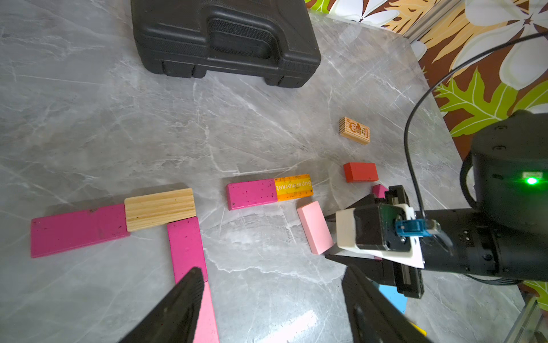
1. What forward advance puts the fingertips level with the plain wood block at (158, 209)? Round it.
9 centimetres
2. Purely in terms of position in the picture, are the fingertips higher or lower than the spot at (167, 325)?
Higher
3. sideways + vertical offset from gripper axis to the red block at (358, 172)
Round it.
Right: 14 centimetres / down: 6 centimetres
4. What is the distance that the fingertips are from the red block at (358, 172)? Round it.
27 centimetres
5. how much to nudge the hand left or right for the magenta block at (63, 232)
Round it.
Left: 17 centimetres
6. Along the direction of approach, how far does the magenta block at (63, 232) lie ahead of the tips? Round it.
6 centimetres
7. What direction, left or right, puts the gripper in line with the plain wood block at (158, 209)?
Left
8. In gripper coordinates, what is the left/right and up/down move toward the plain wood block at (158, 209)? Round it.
Left: 11 centimetres / down: 3 centimetres
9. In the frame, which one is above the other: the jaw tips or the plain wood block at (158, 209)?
The plain wood block at (158, 209)
